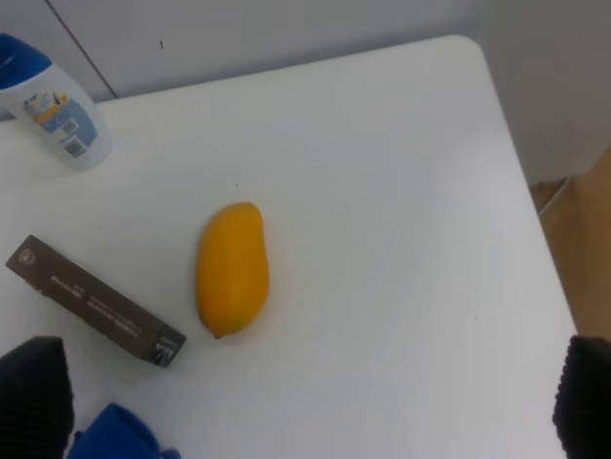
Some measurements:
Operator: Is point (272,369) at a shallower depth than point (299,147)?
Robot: yep
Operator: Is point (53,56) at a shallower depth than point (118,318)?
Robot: nope
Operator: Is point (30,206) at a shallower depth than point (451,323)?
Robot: nope
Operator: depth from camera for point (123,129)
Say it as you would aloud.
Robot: twenty-five inches
